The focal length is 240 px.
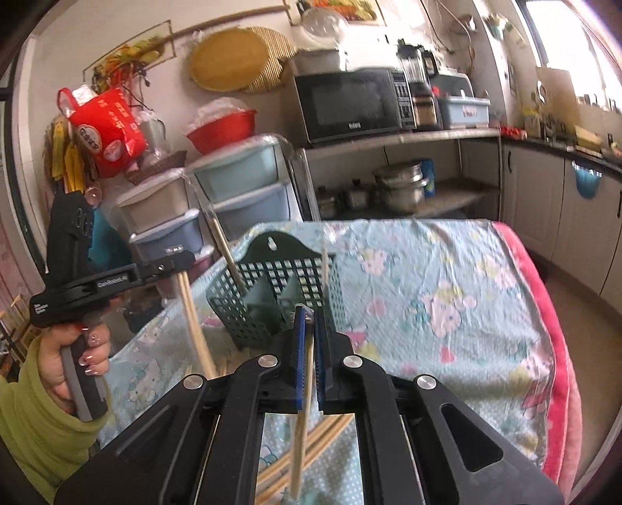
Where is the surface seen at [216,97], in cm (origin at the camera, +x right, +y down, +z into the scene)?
(-43.4, -74.4, 87.9)

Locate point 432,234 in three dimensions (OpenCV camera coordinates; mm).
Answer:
(295, -50, 516)

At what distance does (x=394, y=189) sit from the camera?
0.921 meters

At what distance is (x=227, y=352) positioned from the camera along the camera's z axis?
1.150ft

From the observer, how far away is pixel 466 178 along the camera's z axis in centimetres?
129.7

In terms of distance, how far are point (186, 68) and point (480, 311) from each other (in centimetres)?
138.7

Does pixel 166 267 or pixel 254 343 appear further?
pixel 254 343

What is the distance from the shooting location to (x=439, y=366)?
0.237 metres

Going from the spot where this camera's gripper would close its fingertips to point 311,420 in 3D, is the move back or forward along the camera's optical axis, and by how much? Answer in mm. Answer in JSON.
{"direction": "forward", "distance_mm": 99}

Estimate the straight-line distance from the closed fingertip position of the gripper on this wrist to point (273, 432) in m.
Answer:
0.198

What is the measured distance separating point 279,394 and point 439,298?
0.355 m

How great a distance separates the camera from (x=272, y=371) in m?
0.076

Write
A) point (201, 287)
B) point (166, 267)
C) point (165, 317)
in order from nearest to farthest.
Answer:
point (166, 267) < point (165, 317) < point (201, 287)

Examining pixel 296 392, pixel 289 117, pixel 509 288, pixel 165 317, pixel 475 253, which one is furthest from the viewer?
pixel 289 117

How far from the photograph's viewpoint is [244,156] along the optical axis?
28.76 inches

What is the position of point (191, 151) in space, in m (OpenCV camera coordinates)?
(-0.552, -0.489, 0.948)

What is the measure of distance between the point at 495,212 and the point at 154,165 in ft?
5.850

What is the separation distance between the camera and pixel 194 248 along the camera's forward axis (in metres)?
0.872

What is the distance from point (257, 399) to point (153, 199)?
0.909 meters

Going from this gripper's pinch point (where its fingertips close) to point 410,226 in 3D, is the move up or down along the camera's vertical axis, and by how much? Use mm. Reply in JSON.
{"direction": "up", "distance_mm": 113}

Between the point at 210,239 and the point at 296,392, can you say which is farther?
the point at 210,239

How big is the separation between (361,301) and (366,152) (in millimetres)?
1023

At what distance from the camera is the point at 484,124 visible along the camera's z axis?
2.962 ft

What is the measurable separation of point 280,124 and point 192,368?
3.480 feet

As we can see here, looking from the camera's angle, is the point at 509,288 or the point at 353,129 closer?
the point at 509,288

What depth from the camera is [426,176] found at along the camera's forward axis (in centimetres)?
93.0

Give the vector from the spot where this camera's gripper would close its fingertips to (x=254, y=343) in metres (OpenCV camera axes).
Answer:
(-0.085, 0.100, 0.216)
